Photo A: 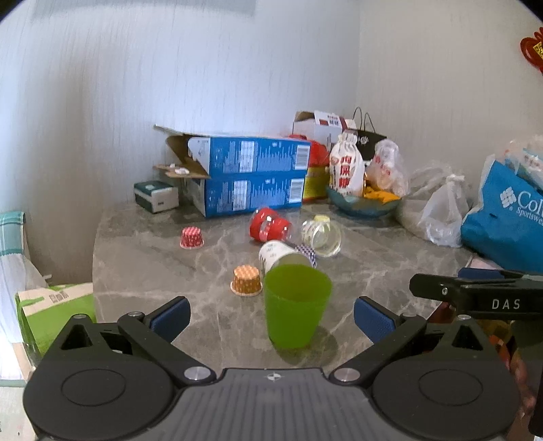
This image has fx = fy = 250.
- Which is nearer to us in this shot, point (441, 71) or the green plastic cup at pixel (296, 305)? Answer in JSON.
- {"value": "green plastic cup at pixel (296, 305)"}
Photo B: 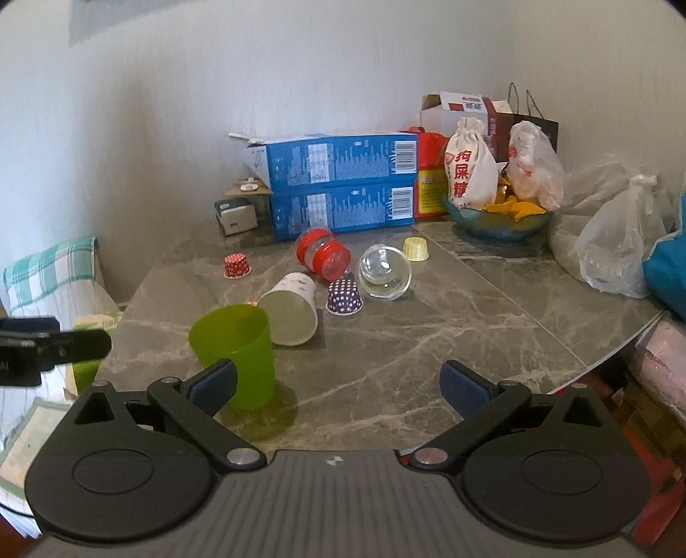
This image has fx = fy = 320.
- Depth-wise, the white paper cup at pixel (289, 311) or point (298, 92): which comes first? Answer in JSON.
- {"value": "white paper cup at pixel (289, 311)"}
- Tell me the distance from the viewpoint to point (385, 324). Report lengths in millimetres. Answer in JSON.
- {"value_mm": 388}
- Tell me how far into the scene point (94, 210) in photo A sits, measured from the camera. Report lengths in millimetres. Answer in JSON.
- {"value_mm": 654}
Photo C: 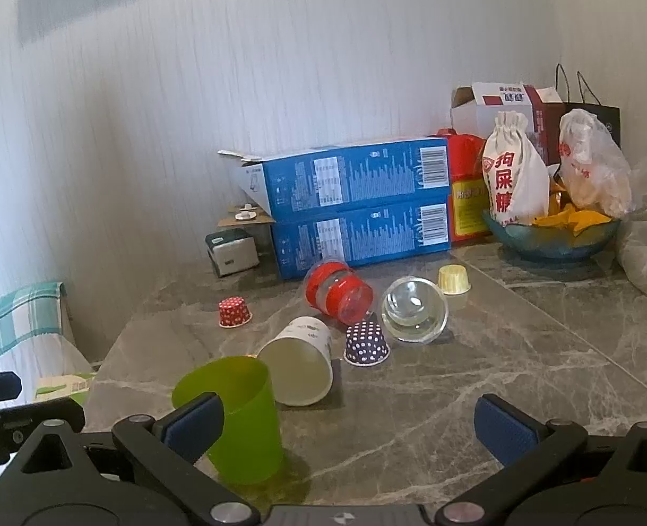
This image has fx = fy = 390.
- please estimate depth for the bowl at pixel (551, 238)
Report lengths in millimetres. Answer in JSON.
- {"value_mm": 500}
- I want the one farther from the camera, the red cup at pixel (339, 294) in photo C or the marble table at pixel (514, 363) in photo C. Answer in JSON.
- {"value": "red cup"}
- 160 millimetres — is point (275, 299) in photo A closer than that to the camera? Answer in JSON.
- {"value": false}
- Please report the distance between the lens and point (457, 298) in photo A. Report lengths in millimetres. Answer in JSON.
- {"value_mm": 132}
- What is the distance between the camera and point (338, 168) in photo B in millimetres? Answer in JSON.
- {"value_mm": 610}
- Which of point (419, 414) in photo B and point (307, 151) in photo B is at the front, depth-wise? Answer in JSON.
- {"value": "point (419, 414) in photo B"}
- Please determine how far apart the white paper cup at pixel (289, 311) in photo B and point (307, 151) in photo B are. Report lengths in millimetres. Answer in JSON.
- {"value_mm": 369}
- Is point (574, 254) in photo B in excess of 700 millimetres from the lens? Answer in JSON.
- {"value": false}
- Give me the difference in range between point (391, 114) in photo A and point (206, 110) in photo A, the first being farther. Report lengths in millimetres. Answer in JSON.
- {"value_mm": 223}
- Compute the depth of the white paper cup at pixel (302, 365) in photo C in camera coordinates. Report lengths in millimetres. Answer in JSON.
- {"value_mm": 343}
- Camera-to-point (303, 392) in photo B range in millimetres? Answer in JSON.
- {"value_mm": 301}
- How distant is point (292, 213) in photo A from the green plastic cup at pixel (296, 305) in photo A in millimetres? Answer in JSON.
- {"value_mm": 498}
